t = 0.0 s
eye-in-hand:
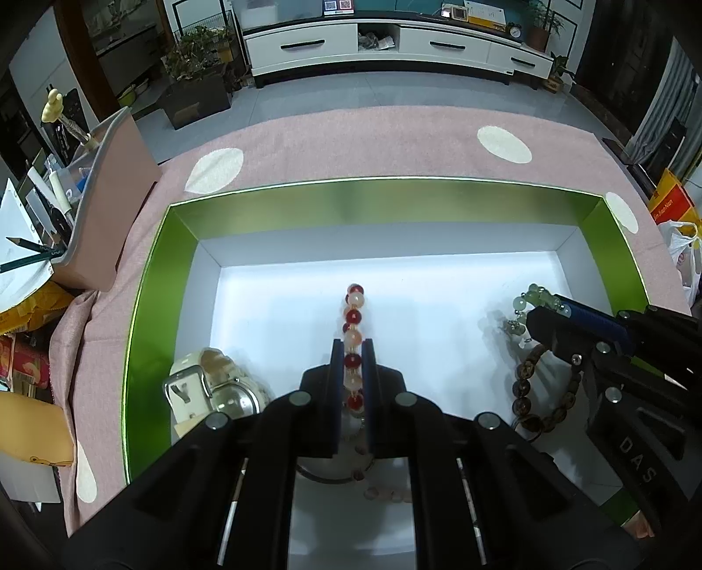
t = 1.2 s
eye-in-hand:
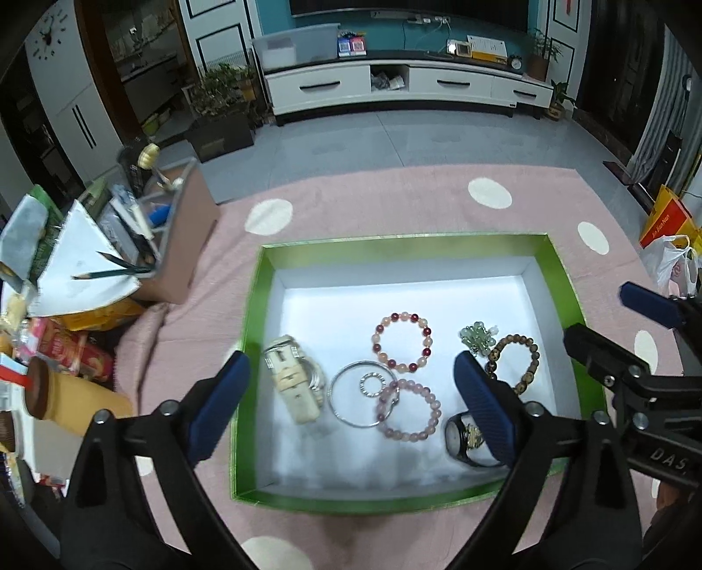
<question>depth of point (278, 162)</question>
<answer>122.8 centimeters</answer>
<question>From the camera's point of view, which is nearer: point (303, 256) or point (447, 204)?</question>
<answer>point (303, 256)</answer>
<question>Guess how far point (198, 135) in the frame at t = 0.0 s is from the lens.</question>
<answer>104.4 centimeters</answer>
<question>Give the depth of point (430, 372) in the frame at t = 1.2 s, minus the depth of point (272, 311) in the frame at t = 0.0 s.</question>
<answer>5.7 centimeters</answer>
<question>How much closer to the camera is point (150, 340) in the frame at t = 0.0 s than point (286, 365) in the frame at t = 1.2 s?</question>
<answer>7.9 centimeters</answer>
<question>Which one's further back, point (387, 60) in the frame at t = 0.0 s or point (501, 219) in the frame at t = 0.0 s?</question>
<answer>point (387, 60) in the frame at t = 0.0 s</answer>
